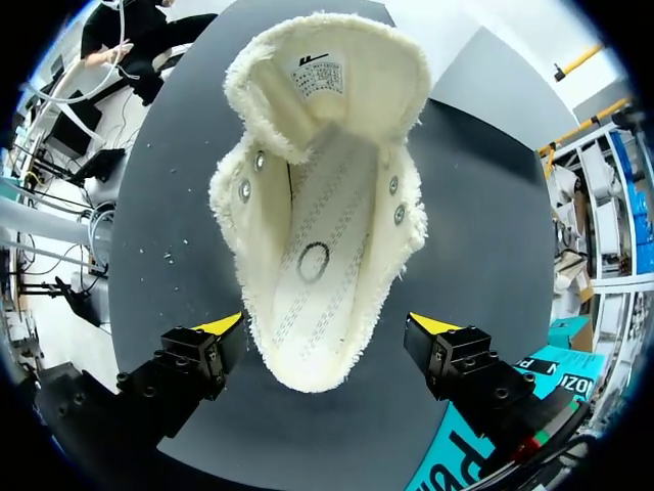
The shoe at (322, 205) is more remote from the camera than the spot at pixel (396, 236) by 7.7 centimeters.
In camera coordinates, the spot at pixel (379, 286) has a depth of 10.3 centimeters.
The spot at pixel (427, 303) appears at a camera distance of 18.5 centimeters.
The range from the camera to the spot at pixel (352, 149) is 18.0 centimeters.
The direct distance between the shoe at (322, 205) and the spot at pixel (379, 286) works out to 9.2 centimeters.
The camera sees the spot at pixel (454, 298) at a depth of 19.0 centimeters.
